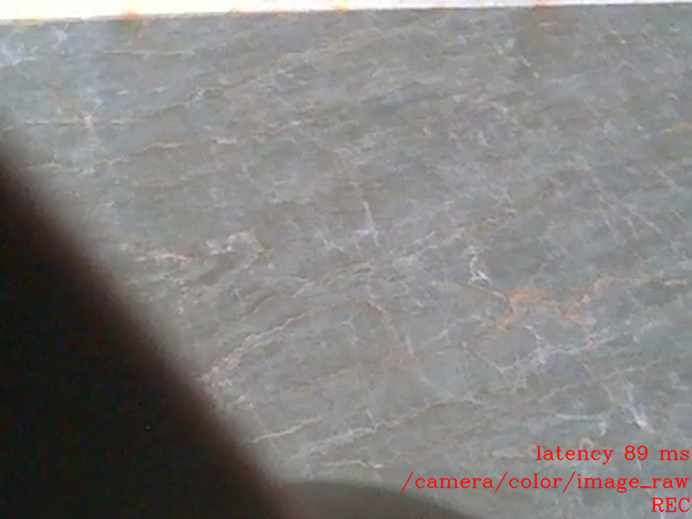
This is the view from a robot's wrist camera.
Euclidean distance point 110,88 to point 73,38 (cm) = 6.5
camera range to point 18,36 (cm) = 50.9
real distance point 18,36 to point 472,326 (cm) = 36.1
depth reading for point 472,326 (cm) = 36.0
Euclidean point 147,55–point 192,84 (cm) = 4.4
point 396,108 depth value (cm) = 46.9
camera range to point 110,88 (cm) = 47.3
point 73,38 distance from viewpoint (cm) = 50.9
